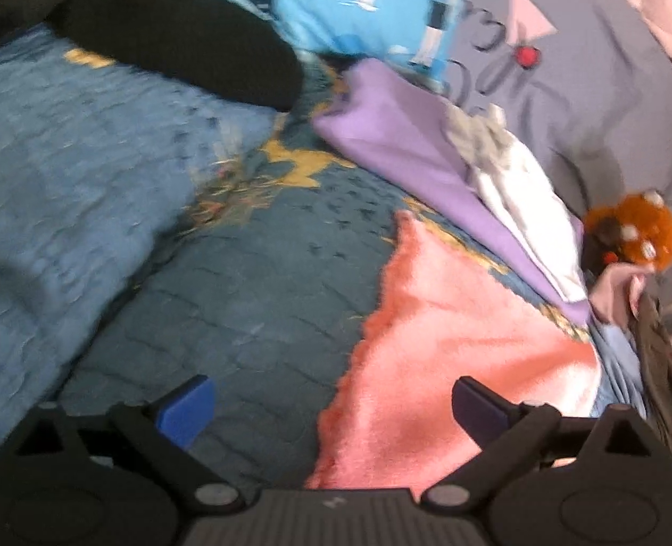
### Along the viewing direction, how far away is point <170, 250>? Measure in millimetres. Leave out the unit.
265

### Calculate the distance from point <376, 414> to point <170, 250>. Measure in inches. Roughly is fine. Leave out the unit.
7

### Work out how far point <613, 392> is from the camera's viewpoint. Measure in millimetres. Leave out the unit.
458

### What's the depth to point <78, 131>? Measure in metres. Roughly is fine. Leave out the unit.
0.21

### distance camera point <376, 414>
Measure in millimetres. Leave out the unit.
208

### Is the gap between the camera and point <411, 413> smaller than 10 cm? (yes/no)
No

